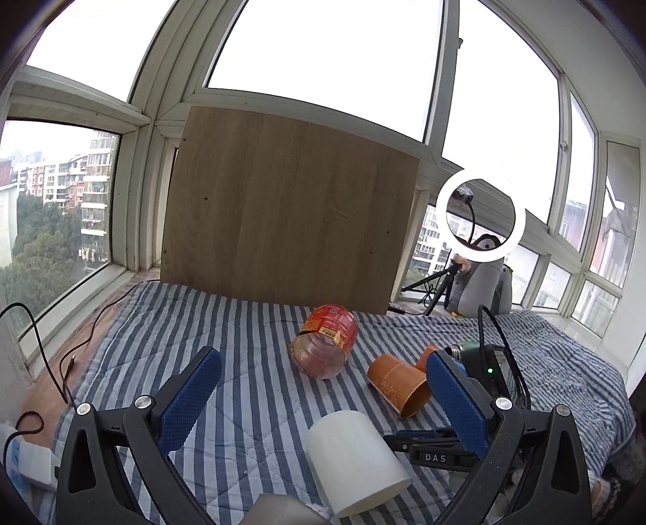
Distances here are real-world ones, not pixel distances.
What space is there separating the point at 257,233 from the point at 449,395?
47.9cm

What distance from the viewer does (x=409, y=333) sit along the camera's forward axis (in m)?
0.531

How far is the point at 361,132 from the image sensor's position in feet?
1.708

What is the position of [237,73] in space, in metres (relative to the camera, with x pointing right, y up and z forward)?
(-0.208, 0.484, 0.421)

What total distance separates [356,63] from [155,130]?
0.523 m

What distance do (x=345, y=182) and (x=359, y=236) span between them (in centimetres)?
12.6

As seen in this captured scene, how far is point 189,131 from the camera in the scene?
40.6 centimetres

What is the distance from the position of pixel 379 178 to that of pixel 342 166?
92 millimetres

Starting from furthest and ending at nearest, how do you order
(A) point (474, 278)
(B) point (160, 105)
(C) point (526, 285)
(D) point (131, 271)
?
1. (C) point (526, 285)
2. (A) point (474, 278)
3. (D) point (131, 271)
4. (B) point (160, 105)

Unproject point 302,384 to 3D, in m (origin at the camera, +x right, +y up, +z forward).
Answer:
(-0.030, -0.152, 0.325)

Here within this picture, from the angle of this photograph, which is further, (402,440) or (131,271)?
(131,271)

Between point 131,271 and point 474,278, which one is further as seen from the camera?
point 474,278

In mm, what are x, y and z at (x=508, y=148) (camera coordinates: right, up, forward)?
(703, 482, 658)

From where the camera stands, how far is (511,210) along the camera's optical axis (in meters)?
0.701

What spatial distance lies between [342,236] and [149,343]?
0.436 m

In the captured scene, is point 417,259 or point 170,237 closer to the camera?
point 170,237

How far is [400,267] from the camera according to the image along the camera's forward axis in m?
0.689

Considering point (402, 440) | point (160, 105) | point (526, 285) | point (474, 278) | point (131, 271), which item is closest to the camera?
point (402, 440)

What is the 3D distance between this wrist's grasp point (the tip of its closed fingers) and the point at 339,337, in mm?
209

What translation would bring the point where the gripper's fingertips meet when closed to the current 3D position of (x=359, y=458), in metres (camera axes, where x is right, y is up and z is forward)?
(0.030, -0.123, 0.041)

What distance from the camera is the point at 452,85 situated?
507mm

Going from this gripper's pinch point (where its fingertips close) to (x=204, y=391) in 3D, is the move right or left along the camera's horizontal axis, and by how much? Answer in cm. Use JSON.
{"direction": "left", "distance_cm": 4.9}

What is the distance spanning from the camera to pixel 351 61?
46.1cm

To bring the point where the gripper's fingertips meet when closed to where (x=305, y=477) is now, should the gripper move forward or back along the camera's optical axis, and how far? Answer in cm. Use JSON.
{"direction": "forward", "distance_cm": 5.8}

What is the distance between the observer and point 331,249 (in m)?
0.549

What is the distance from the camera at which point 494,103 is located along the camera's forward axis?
575mm

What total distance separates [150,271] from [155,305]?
0.202m
